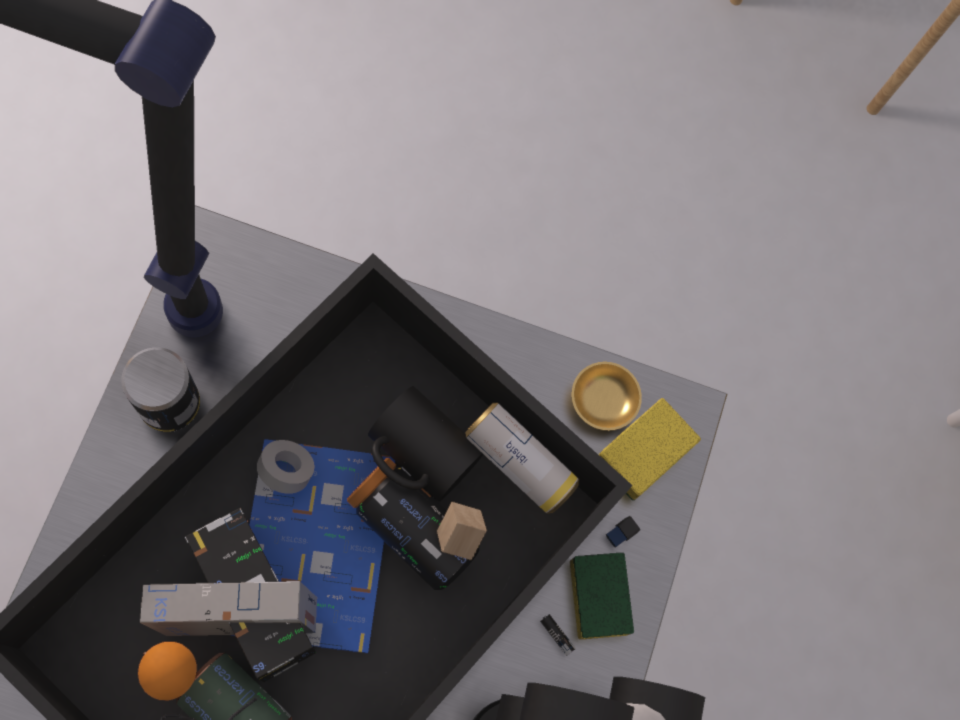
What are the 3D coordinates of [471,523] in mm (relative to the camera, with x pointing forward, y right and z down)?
(1351, -9, 178)

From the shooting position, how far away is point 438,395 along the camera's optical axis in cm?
151.7

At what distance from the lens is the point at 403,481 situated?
1.377 meters

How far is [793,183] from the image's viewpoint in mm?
2584

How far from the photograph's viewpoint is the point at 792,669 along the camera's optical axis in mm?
2293

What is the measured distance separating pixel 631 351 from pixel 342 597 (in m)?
1.154

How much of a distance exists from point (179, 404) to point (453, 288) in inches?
43.69

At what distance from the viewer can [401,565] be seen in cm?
145.4

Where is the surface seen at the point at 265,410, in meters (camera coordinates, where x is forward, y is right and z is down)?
(1.493, -0.259, 0.061)

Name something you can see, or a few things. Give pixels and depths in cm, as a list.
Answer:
- box [225,606]: 131.7 cm
- bowl [606,395]: 153.6 cm

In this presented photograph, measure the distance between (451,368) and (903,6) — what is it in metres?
1.748

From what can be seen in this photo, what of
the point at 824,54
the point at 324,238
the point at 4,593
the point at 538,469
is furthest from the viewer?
the point at 824,54

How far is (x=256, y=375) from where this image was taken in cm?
138.4

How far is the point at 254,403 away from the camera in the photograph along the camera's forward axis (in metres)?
1.443

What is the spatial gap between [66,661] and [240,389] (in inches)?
14.34

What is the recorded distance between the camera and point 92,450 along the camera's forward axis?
57.61 inches

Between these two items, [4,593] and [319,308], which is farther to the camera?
[4,593]

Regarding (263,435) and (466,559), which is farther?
(263,435)
